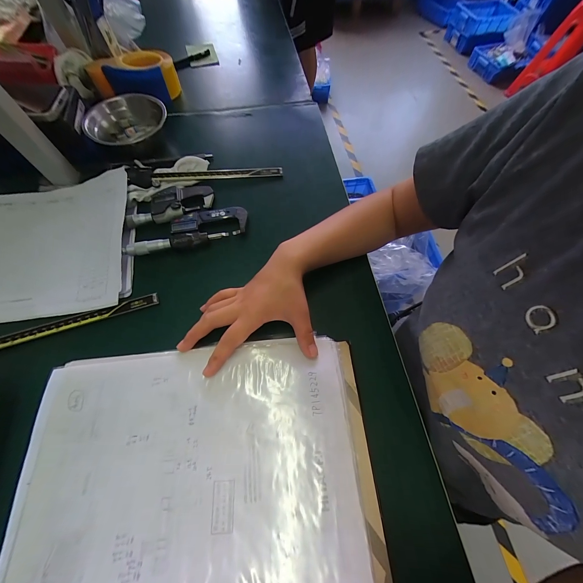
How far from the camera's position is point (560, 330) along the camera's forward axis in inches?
5.98

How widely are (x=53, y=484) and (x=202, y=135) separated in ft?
1.897

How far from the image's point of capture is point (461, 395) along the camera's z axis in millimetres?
197

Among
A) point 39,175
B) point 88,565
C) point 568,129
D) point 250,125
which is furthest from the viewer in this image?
point 250,125

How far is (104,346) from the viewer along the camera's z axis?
0.325m

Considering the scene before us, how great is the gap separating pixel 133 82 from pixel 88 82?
0.253ft

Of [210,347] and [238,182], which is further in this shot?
[238,182]

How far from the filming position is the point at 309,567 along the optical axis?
0.210 meters

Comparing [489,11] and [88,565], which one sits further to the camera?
[489,11]

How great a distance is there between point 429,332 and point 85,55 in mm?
695

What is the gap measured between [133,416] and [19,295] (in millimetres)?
235

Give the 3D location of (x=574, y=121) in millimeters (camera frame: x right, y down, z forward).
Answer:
(170, -102, 152)

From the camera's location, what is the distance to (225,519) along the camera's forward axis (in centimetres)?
22.5

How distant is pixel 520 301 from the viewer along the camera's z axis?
6.66 inches

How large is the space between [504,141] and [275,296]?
0.230m

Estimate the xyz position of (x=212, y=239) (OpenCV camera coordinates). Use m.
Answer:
(-0.114, -0.074, 0.362)

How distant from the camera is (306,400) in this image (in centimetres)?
26.3

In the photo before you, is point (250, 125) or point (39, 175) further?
point (250, 125)

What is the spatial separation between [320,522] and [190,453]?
134 millimetres

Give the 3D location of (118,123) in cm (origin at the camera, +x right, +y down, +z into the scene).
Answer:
(-28.9, -28.0, 42.3)

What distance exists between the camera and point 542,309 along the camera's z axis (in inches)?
6.27

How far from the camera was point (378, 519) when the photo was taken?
0.240 metres

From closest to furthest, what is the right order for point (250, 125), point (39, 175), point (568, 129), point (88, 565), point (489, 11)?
point (568, 129), point (88, 565), point (39, 175), point (250, 125), point (489, 11)
